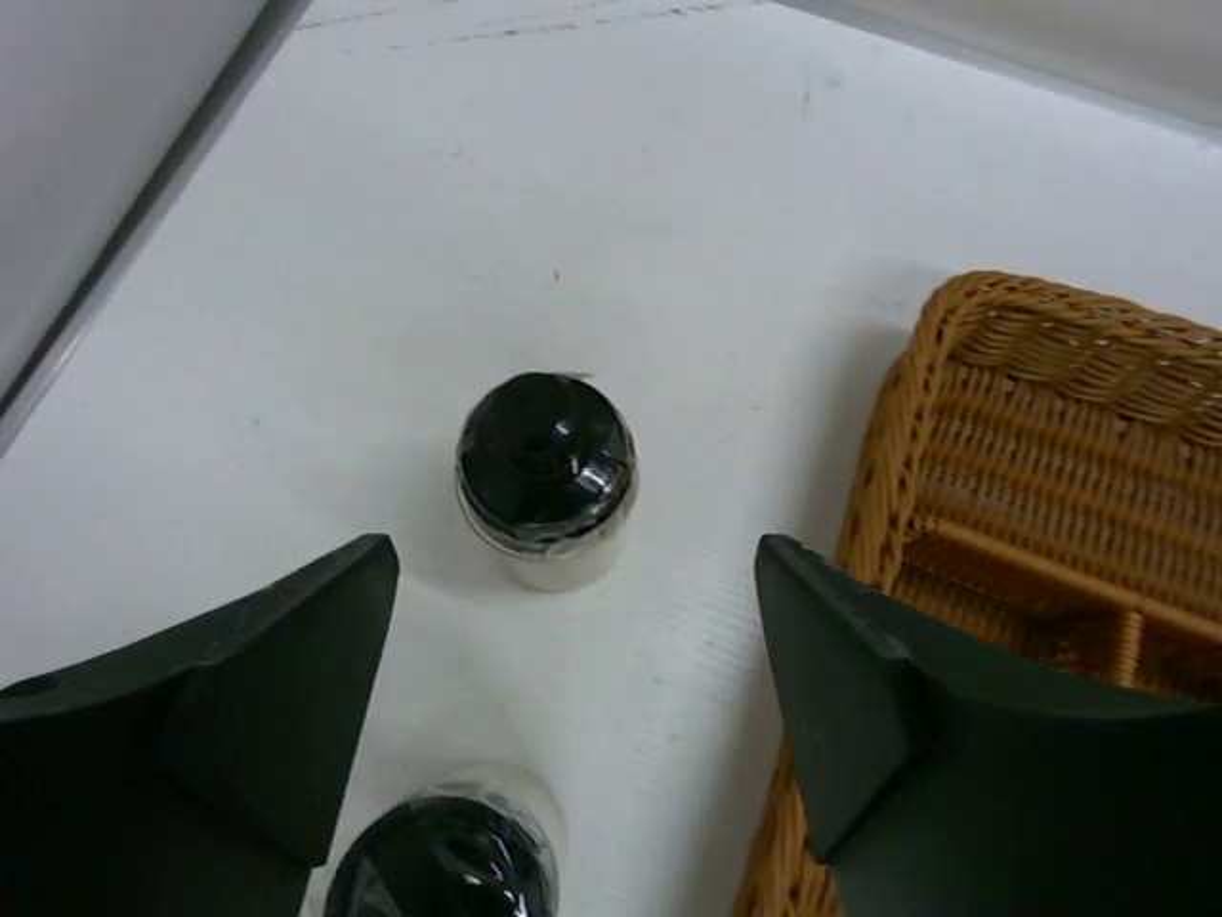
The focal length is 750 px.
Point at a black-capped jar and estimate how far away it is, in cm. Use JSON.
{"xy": [545, 447], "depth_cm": 21.5}
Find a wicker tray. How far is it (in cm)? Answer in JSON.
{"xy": [1037, 505], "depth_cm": 34.1}
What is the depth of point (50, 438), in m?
0.348
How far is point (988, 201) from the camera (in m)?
0.402
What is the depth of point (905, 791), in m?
0.080
